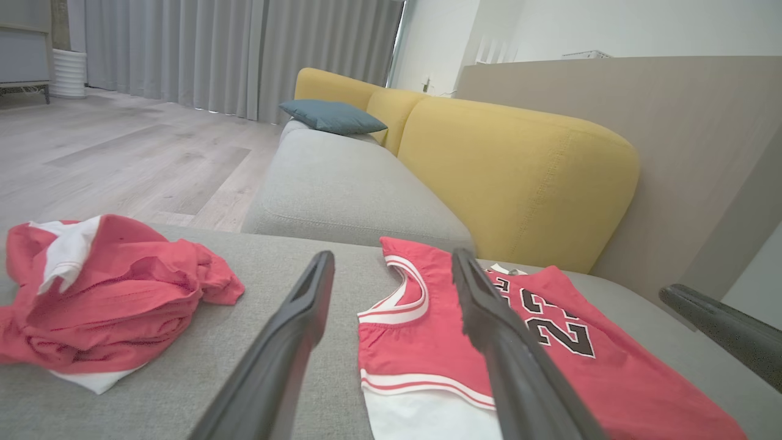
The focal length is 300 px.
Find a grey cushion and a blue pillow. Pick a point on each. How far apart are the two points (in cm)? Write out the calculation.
Grey cushion: pixel (343, 196), depth ≈ 71.9 cm
Blue pillow: pixel (330, 117), depth ≈ 161.4 cm
Gap in the image plane ≈ 58.6 cm
Depth gap = 161.4 − 71.9 = 89.5 cm
Total distance = √(gap in the image plane² + depth gap²) = √(58.6² + 89.5²) = 107.0 cm
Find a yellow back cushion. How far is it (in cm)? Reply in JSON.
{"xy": [530, 172], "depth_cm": 69.5}
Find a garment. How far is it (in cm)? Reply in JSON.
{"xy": [115, 283], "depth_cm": 21.5}
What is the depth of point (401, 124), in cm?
169.5
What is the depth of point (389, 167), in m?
1.159
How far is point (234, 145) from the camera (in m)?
2.210
